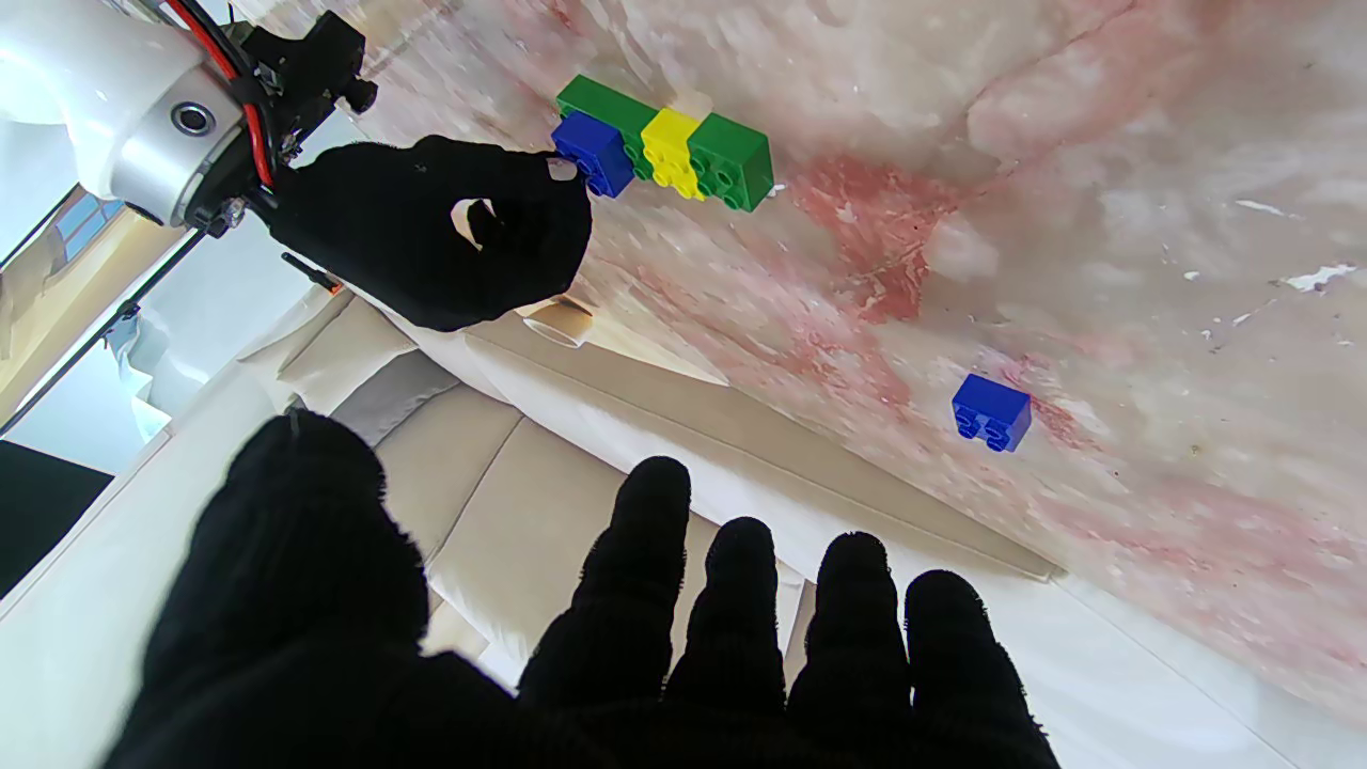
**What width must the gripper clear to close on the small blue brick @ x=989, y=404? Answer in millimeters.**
27 mm

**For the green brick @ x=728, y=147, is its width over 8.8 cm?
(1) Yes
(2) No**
(2)

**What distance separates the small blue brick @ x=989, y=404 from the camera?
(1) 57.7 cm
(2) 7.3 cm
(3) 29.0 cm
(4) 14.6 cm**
(3)

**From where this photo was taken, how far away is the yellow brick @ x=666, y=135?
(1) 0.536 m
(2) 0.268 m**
(2)

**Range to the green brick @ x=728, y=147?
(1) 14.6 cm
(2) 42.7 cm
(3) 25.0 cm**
(3)

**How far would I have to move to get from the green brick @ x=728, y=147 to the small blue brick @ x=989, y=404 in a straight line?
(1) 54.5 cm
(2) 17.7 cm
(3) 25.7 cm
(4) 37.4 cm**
(2)

